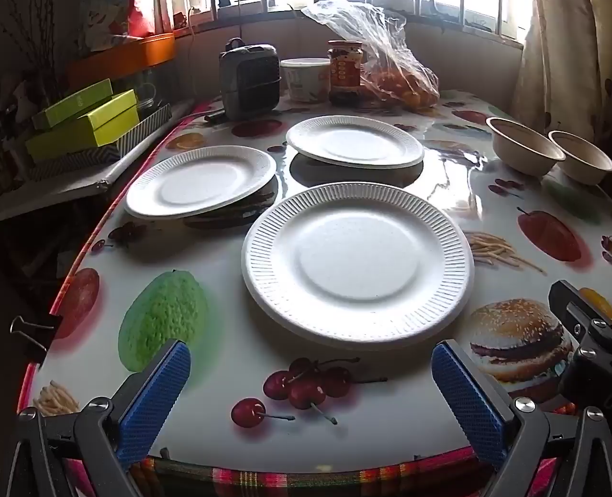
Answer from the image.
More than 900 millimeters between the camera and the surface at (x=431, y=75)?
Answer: no
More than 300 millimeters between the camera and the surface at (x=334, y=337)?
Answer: no
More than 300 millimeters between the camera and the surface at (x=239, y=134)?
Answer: yes
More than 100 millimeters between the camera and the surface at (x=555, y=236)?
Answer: yes
